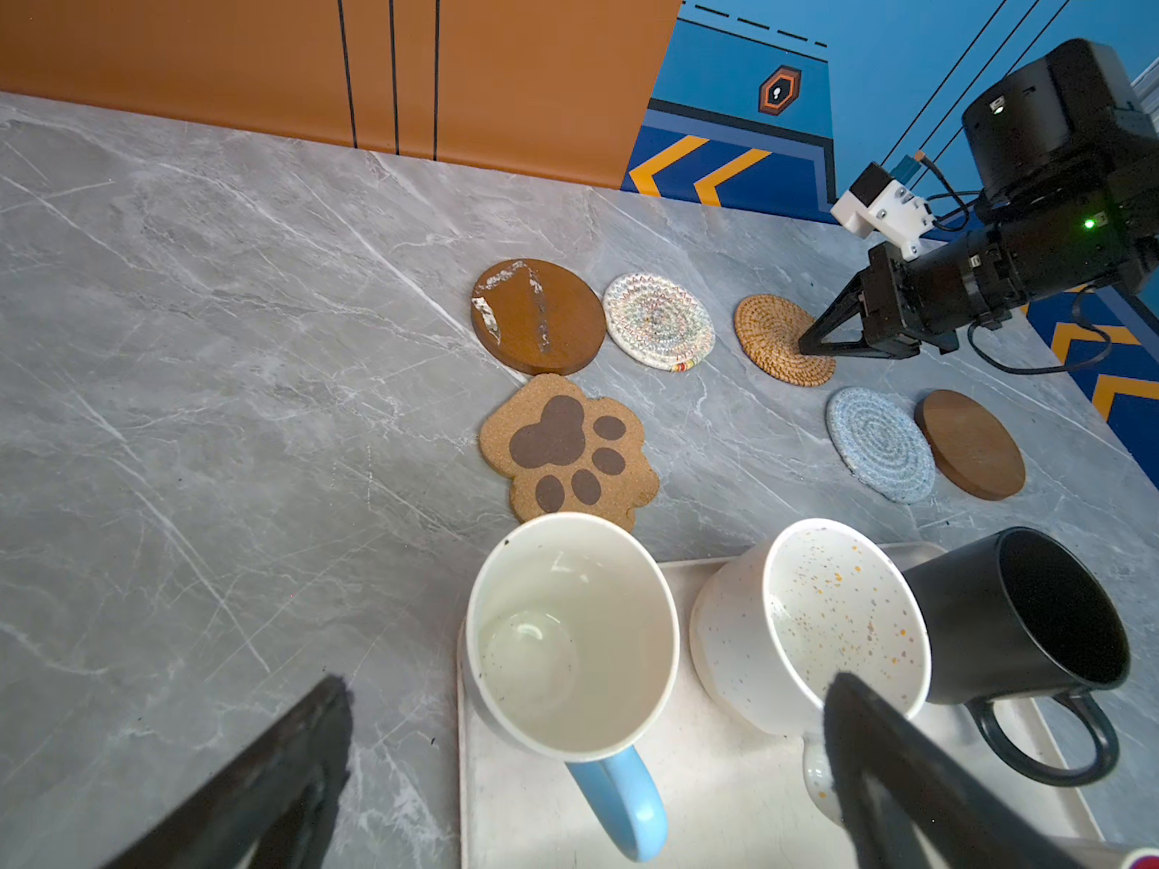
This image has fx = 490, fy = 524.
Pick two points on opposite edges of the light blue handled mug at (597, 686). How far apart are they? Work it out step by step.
Actual size ≈ 7.7 cm
Edge pixels: (464, 678), (671, 691)
Size in pixels = √((671 − 464)² + (691 − 678)²) = 207 px
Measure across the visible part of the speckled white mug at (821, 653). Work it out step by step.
Actual size ≈ 10.5 cm
Edge pixels: (750, 723), (902, 575)
Size in pixels = √((902 − 750)² + (723 − 575)²) = 212 px
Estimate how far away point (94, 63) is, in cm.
38.5
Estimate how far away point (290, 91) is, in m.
0.426
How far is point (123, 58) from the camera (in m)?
0.386
